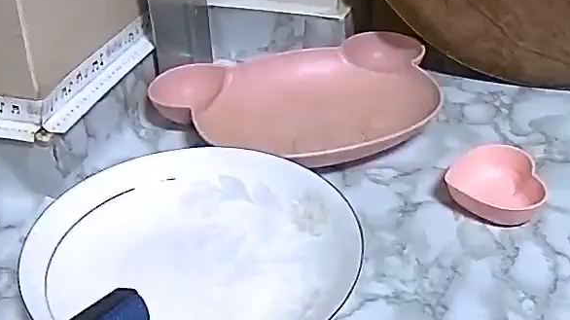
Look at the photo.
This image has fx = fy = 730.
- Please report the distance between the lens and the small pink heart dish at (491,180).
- Its depth is about 0.516 metres.
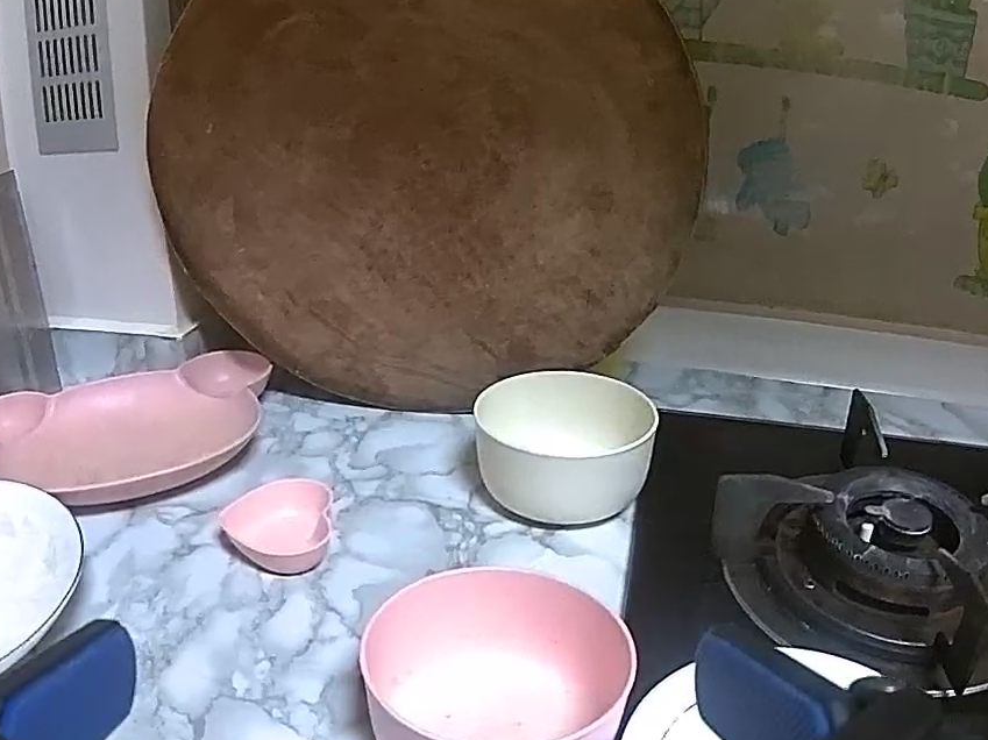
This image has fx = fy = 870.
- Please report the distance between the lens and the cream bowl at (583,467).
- Its depth is about 0.477 metres.
